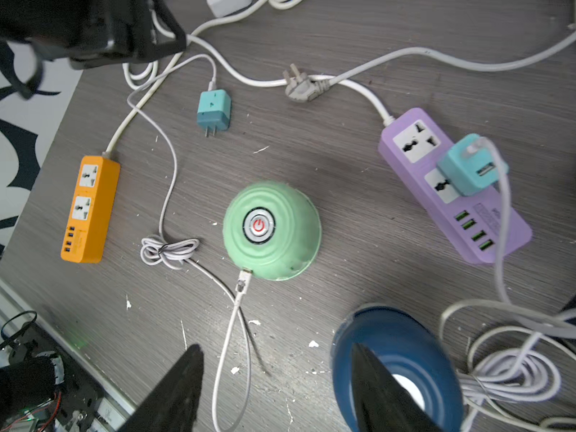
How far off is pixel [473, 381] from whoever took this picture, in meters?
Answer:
The distance from the camera to pixel [473, 381] is 0.225 m.
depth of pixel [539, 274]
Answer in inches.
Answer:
From where the picture was taken, pixel [539, 274] is about 9.3 in away.
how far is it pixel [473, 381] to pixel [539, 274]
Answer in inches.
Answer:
The distance of pixel [473, 381] from pixel [539, 274] is about 4.4 in.
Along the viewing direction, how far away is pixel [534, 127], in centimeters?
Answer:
The camera sees pixel [534, 127] at a depth of 25.6 cm.
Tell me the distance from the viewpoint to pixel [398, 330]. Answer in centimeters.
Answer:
The camera sees pixel [398, 330] at a depth of 17.4 cm.
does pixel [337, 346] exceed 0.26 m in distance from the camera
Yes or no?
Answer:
no
